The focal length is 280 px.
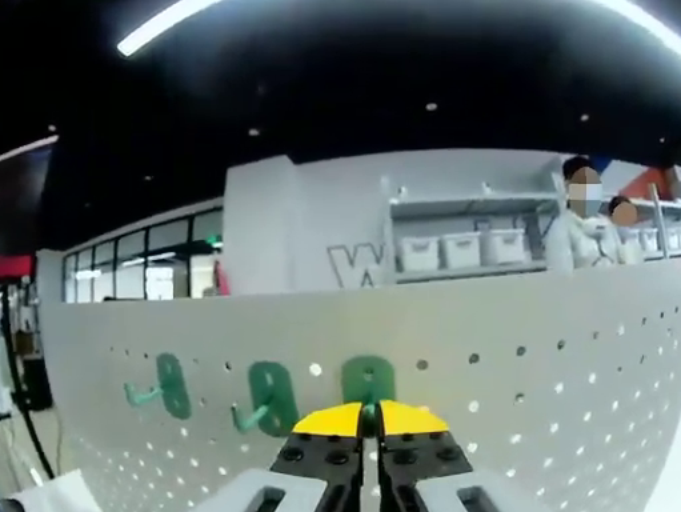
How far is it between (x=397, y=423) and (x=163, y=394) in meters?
0.159

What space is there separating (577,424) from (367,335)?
0.142 m

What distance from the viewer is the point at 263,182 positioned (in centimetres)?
289.6

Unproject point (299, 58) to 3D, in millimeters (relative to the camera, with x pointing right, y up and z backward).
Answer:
(-350, 1487, -1733)

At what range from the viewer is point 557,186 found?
5.900ft

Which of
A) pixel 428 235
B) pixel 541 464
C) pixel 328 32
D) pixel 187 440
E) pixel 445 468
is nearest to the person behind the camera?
pixel 445 468

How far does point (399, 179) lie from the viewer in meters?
2.759

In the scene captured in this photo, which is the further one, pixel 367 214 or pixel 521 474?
pixel 367 214

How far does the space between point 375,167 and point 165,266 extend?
3406 millimetres

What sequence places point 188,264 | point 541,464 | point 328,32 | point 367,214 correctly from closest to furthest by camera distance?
point 541,464 → point 328,32 → point 367,214 → point 188,264

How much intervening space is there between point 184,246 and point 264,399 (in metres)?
4.331

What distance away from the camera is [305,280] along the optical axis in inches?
109.88

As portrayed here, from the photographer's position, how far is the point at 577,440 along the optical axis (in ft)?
0.315

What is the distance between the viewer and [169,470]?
0.469 ft

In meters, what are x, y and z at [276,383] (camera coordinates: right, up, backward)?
(-0.035, -0.066, -0.135)

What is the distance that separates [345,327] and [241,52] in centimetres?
227.1

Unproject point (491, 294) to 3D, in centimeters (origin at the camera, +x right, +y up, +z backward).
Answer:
(7.2, -1.8, -12.1)

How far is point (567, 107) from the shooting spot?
1.783 m

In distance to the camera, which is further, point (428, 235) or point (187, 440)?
point (428, 235)

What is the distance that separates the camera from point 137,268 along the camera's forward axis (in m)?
3.958

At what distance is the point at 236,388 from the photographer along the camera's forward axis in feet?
0.455

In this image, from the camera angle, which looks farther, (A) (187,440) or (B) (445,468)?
(A) (187,440)

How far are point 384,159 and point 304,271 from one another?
55.95 inches
